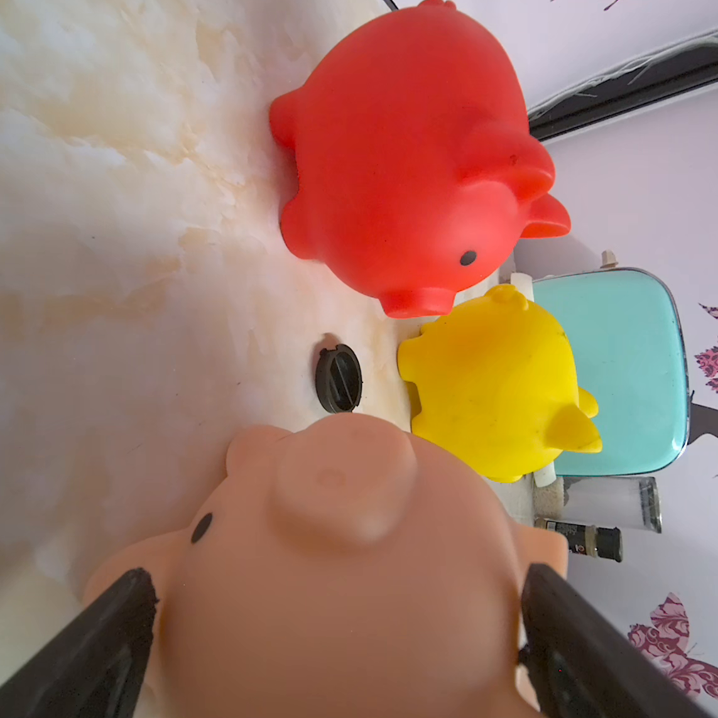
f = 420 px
Prompt: A laser rangefinder at the camera fires one pulse that strikes both the red piggy bank at (424,169) and the yellow piggy bank at (509,410). Does the reflection off the red piggy bank at (424,169) come back earlier?
Response: Yes.

Prompt: Treating the picture as a map oriented with north at the top, which is further south: the yellow piggy bank at (509,410) or the red piggy bank at (424,169)?
Response: The yellow piggy bank.

Prompt: Would the NumPy slice img[:, img.shape[1] // 2:] include the yellow piggy bank at (509,410)?
Response: Yes.

Prompt: If the peach-pink piggy bank at (341,575) were perfectly sharp in this shot, would any blur on the red piggy bank at (424,169) come from it being in front of the focus or behind the focus?
Response: Behind the focus.

Prompt: Suppose the yellow piggy bank at (509,410) leans over sideways onto the peach-pink piggy bank at (341,575). Which side of the yellow piggy bank at (509,410) should be propped, right or left, camera's view?
Response: Left.

